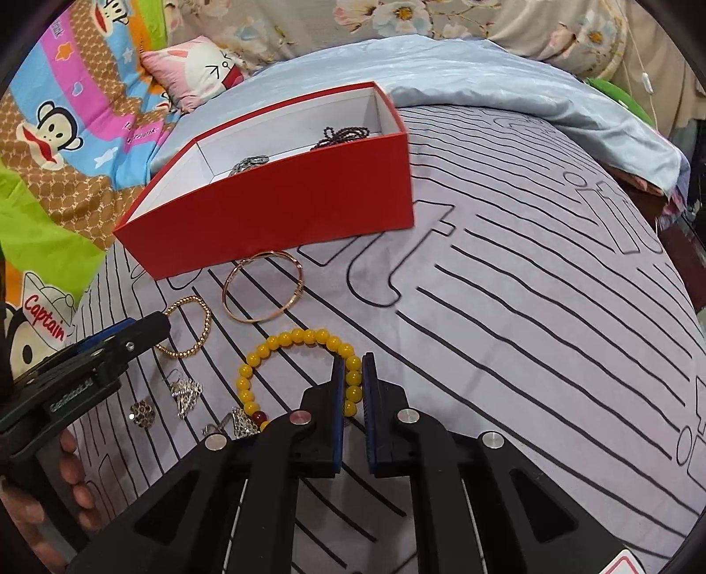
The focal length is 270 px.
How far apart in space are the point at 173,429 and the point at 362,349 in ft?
0.417

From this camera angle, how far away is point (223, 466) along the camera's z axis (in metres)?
0.053

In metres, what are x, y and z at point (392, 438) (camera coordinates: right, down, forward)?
(0.010, 0.039, 0.068)

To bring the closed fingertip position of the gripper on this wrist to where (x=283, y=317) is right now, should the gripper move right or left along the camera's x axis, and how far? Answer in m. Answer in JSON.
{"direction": "left", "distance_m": 0.042}

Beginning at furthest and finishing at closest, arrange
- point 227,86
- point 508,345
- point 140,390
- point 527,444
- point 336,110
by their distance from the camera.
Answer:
point 227,86 → point 336,110 → point 140,390 → point 508,345 → point 527,444

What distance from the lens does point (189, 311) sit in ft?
0.573

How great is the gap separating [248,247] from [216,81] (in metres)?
0.971

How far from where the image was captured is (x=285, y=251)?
0.607 ft

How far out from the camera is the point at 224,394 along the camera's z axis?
0.135m

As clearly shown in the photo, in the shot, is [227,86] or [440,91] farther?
[227,86]

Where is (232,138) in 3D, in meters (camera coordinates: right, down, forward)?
(-0.147, -0.191, 0.265)

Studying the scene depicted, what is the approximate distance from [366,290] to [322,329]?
34mm

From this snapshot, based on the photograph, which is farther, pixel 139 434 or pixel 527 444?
pixel 139 434

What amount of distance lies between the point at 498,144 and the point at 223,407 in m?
0.326

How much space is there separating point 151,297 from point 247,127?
21.6 centimetres

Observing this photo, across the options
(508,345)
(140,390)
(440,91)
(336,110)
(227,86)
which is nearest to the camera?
(508,345)

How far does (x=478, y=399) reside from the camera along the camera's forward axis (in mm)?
109

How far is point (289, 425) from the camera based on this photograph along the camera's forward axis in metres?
0.069

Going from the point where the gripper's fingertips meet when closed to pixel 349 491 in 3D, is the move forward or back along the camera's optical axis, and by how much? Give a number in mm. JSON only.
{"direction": "back", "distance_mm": 32}

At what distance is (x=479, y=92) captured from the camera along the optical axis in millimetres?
280

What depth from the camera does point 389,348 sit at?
0.435 feet

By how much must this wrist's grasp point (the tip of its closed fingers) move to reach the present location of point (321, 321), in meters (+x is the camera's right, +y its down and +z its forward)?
(-0.019, -0.023, 0.020)

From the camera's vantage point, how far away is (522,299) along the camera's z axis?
12.9cm

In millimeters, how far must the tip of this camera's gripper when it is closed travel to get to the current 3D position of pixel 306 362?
27

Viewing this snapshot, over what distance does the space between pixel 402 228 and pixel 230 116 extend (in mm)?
428

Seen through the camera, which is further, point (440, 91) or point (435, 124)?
point (440, 91)

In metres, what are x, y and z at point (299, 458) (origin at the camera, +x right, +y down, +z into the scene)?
(-0.014, 0.042, 0.061)
